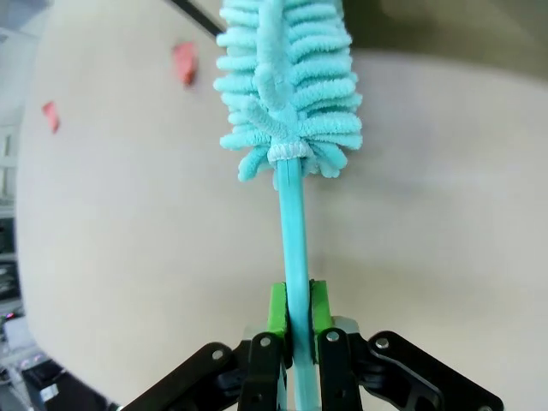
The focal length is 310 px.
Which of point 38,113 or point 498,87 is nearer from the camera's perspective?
point 498,87

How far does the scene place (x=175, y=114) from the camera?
256 millimetres

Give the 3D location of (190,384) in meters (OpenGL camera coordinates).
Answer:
(-0.027, -0.054, -0.084)

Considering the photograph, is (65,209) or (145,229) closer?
(145,229)

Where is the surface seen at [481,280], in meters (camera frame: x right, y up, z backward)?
(0.149, -0.051, -0.188)

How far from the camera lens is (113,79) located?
0.281m

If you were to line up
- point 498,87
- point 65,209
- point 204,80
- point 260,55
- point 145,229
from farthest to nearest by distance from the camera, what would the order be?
point 65,209, point 145,229, point 204,80, point 498,87, point 260,55

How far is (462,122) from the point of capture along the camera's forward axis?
0.616 feet

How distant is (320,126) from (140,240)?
215 millimetres

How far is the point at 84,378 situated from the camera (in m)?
0.332

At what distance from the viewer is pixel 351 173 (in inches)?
8.45

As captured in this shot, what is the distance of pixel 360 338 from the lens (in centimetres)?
10.1

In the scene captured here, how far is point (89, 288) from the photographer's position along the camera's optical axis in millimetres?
306

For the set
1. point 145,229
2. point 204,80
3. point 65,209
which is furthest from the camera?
point 65,209

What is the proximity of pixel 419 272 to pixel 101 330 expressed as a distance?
33.8 centimetres

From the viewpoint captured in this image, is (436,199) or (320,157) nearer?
(320,157)

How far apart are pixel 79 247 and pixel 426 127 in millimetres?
366

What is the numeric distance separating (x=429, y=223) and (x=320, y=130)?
117 millimetres

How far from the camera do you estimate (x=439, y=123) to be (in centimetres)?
19.3

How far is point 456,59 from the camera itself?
0.185 meters

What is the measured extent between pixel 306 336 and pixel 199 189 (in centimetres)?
16.5

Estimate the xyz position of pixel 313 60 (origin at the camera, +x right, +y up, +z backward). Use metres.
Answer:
(0.017, 0.069, -0.131)

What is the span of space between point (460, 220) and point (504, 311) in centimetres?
8.2
